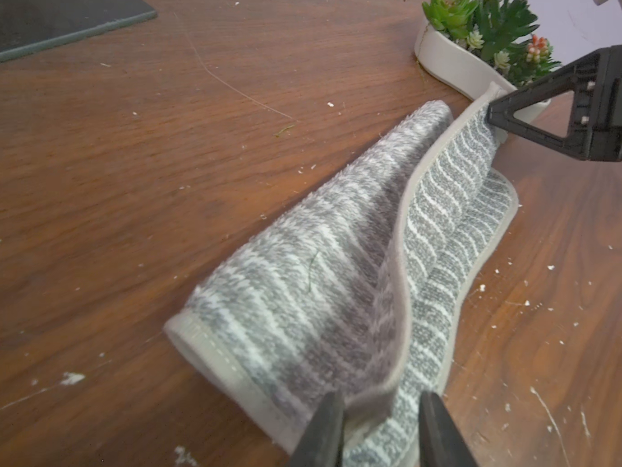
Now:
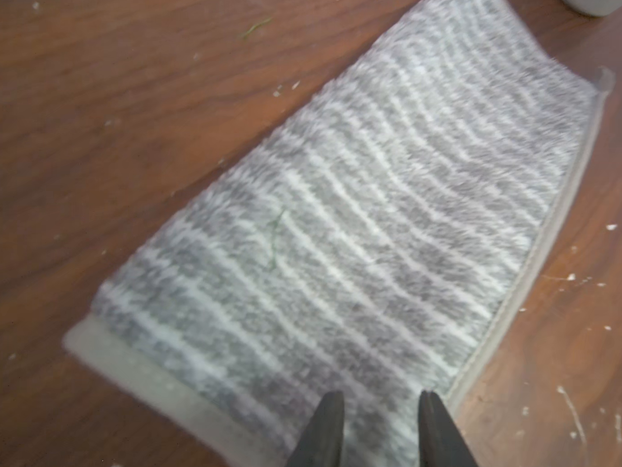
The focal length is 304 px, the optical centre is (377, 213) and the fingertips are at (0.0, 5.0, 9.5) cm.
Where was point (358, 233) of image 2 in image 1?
[367, 274]
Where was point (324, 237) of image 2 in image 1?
[344, 274]
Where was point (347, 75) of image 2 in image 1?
[361, 165]
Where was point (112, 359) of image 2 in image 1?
[200, 339]
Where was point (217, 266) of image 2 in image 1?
[273, 284]
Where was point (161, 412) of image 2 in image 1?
[226, 388]
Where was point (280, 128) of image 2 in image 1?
[314, 196]
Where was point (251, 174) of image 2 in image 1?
[296, 224]
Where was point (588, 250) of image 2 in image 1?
[536, 284]
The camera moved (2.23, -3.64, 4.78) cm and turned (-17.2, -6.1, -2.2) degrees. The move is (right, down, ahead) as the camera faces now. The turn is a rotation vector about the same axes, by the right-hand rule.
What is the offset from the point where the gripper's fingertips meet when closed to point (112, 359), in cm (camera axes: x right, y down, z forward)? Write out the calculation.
Same point in image 1: (200, 339)
Lens distortion: small
With the camera's turn undone = (200, 339) rotated by (17.2, 6.1, 2.2) degrees = (249, 232)
Parallax in x = 249 − 112 = 137 px
Pixels from centre = 249 − 377 = -128 px
Depth = (focal length × move right − pixels from centre × move ahead) / parallax = (304 × 2.23 − (-128) × 4.78) / 137 = (677.92 − (-611.84)) / 137 = 1289.76 / 137 = 9.4 cm
Right of the camera ≈ -8.3 cm
Down from the camera ≈ 4.2 cm
Offset = (right, down, depth) − fingertips = (-8.3, 4.2, 9.4) − (0.0, 5.0, 9.5) = (-8.3, -0.8, -0.1) cm
Between the fingers? no
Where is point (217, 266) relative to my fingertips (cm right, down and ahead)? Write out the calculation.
Same point in image 1: (273, 284)
Lens distortion: small
With the camera's turn undone = (273, 284) rotated by (17.2, 6.1, 2.2) degrees = (309, 187)
Parallax in x = 309 − 217 = 92 px
Pixels from centre = 309 − 377 = -68 px
Depth = (focal length × move right − pixels from centre × move ahead) / parallax = (304 × 2.23 − (-68) × 4.78) / 92 = (677.92 − (-325.04)) / 92 = 1002.96 / 92 = 10.9 cm
Right of the camera = (x − centre x) × depth / focal length = (217 − 377) × 10.9 / 304 = -5.7 cm
Down from the camera = (y − centre y) × depth / focal length = (266 − 213) × 10.9 / 304 = 1.9 cm
Offset = (right, down, depth) − fingertips = (-5.7, 1.9, 10.9) − (0.0, 5.0, 9.5) = (-5.7, -3.1, 1.4) cm
Between the fingers? no
